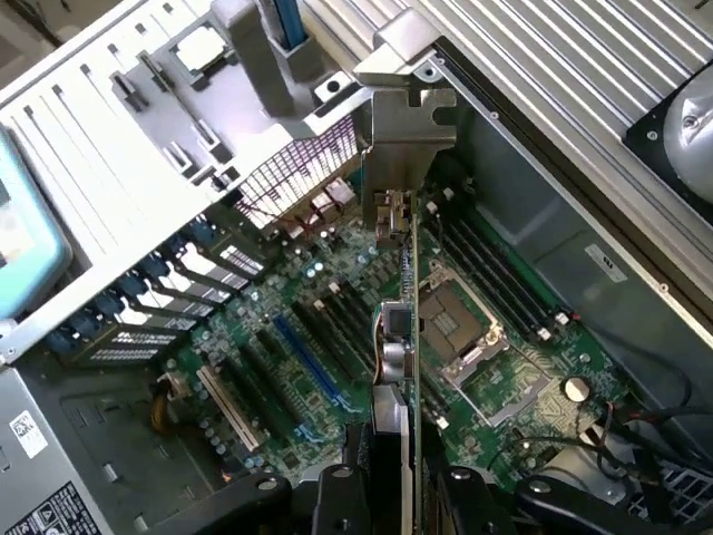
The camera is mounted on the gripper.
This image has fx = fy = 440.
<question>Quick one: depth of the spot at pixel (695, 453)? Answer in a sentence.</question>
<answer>The spot at pixel (695, 453) sits about 35.4 cm away.</answer>
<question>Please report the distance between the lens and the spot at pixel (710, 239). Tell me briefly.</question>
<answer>Roughly 40.7 cm from the viewpoint.</answer>
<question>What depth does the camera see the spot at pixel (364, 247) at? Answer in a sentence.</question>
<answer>The spot at pixel (364, 247) sits about 41.4 cm away.</answer>
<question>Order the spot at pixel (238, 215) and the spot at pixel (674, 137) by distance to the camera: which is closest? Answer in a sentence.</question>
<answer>The spot at pixel (238, 215) is nearer the lens.</answer>
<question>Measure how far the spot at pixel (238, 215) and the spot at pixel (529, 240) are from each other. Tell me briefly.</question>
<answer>23.4 cm</answer>
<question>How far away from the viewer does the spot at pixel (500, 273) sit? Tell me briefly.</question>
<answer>39.5 cm, roughly.</answer>
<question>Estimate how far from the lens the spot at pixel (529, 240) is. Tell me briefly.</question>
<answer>About 35.8 cm from the camera.</answer>
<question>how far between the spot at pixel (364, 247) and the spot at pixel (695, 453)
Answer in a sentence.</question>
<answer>That's roughly 32.4 cm.</answer>
